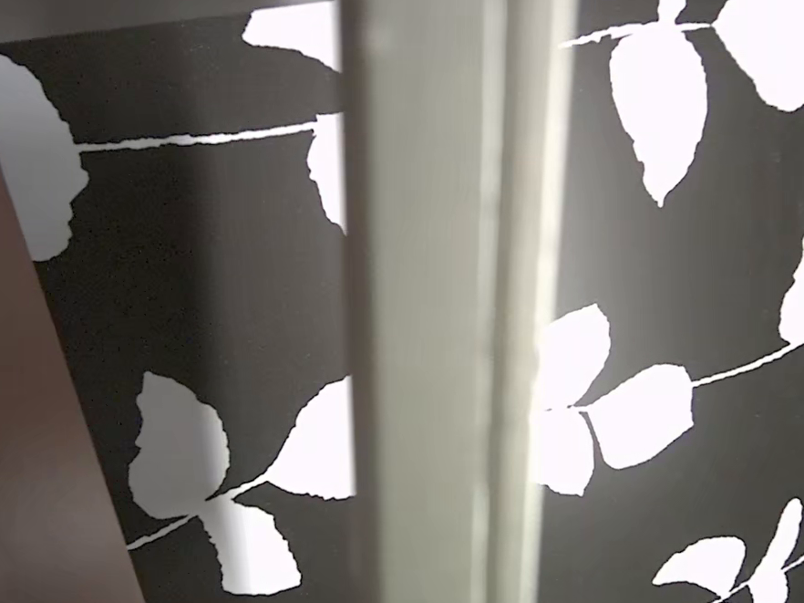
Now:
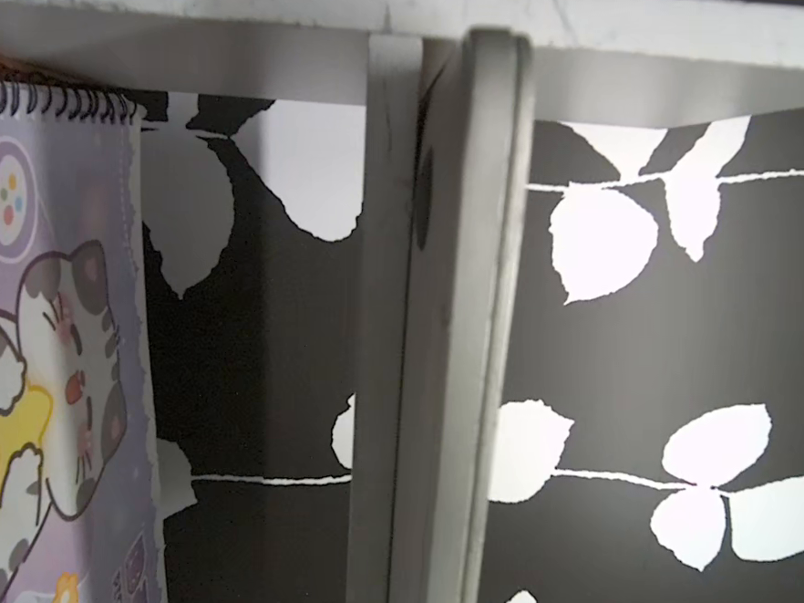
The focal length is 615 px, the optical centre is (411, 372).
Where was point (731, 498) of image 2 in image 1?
[590, 411]
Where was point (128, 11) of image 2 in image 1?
out of view
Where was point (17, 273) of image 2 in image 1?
out of view
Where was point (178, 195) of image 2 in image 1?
out of view
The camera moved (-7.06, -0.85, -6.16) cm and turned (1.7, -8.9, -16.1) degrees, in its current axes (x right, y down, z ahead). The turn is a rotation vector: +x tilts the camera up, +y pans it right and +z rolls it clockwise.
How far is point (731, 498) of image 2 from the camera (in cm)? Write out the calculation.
In image 1: (590, 411)
Lens distortion: small
Without the rotation = (590, 411) rotated by (-1.7, 8.9, 16.1) degrees = (677, 497)
Parallax in x = 677 - 731 = -54 px
Pixels from centre = 677 - 411 = 266 px
Depth = (focal length × move right - pixels from centre × move ahead) / parallax = (615 × (-7.06) - 266 × (-6.16)) / (-54) = (-4341.9 - (-1638.56)) / (-54) = -2703.34 / (-54) = 50.1 cm
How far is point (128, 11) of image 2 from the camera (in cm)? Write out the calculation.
In image 1: out of view, so can't triangulate
Depth by eye ≈ 12.1 cm
